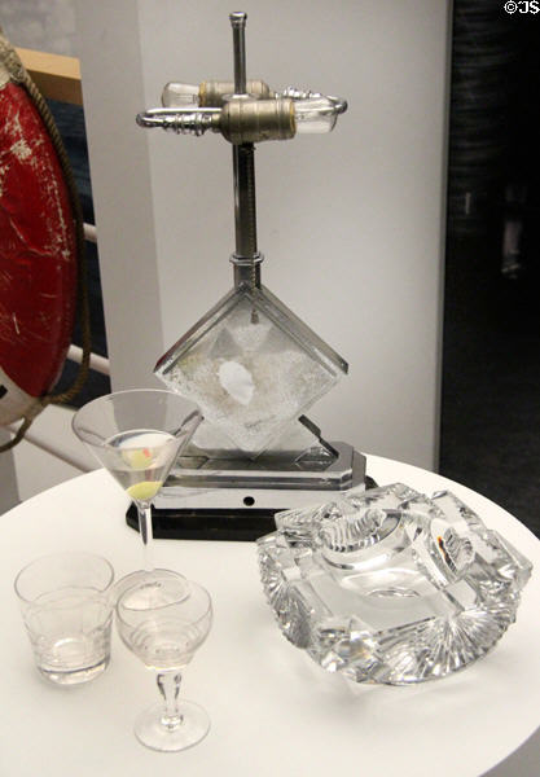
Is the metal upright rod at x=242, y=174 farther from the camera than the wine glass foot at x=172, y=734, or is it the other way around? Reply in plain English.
I'd go with the metal upright rod.

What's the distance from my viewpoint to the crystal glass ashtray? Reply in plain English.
114 cm from the camera.

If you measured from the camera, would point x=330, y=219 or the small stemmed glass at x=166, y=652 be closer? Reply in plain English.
It's the small stemmed glass at x=166, y=652.

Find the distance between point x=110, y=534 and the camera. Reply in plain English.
Somewhere near 125 cm.

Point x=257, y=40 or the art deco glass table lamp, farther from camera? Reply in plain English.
Point x=257, y=40 sits farther back.

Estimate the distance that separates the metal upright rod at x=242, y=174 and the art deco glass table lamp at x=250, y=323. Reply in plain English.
Approximately 12 cm.

